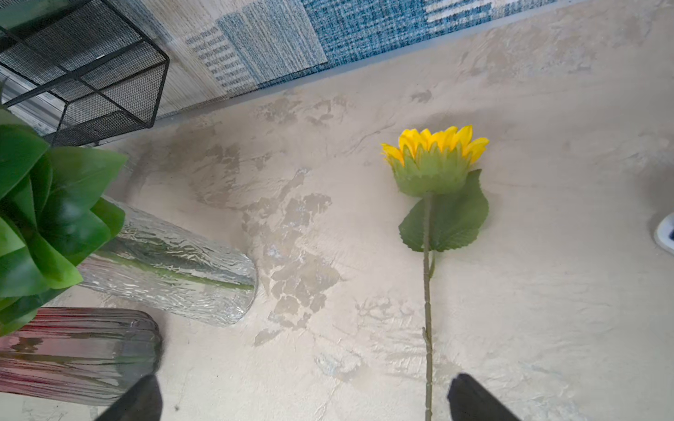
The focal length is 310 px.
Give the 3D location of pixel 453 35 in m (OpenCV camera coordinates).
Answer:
(0.135, -0.192, 0.390)

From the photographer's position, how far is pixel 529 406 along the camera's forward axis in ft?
0.756

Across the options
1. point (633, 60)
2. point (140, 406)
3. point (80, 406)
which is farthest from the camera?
point (80, 406)

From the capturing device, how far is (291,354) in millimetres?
307

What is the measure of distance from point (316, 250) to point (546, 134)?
9.38 inches

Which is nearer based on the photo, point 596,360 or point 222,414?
point 596,360

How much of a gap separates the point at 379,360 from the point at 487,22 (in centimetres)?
37.4

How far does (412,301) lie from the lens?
28.7 centimetres

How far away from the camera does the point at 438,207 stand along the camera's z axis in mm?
301

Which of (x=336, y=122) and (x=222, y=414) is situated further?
(x=336, y=122)

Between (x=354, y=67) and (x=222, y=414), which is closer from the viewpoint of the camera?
(x=222, y=414)

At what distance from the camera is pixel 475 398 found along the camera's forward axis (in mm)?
86

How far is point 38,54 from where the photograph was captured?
49.0 centimetres

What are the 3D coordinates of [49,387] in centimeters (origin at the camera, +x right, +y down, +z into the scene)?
(-28.4, 16.3, 27.3)

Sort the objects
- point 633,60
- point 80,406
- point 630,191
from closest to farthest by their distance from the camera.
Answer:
point 630,191, point 633,60, point 80,406

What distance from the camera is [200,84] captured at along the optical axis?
532mm

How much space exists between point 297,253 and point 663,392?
0.290 m

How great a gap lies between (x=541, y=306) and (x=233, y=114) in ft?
1.528

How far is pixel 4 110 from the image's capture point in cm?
16.5

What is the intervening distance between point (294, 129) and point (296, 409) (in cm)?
31.8

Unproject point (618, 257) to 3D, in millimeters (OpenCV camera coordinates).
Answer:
(202, 33, 248)

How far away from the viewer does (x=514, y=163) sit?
0.991 feet

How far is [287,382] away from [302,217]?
0.166 m
